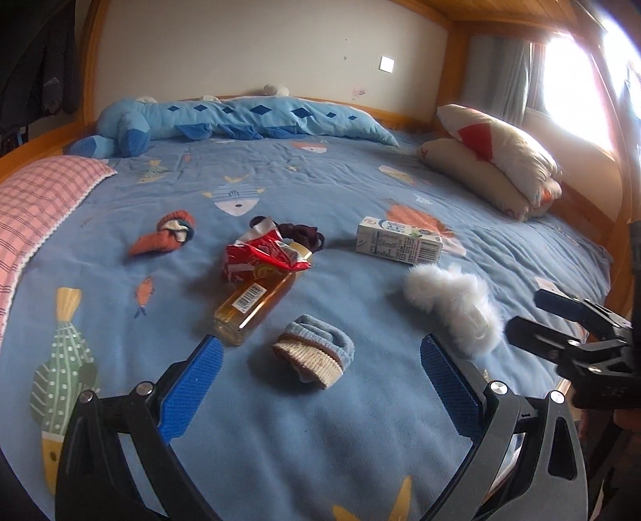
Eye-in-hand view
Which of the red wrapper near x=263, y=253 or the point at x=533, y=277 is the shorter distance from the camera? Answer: The red wrapper near x=263, y=253.
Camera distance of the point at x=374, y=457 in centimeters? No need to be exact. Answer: 13 centimeters.
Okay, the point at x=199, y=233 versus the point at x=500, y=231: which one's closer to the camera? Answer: The point at x=199, y=233.
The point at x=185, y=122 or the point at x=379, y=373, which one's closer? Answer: The point at x=379, y=373.
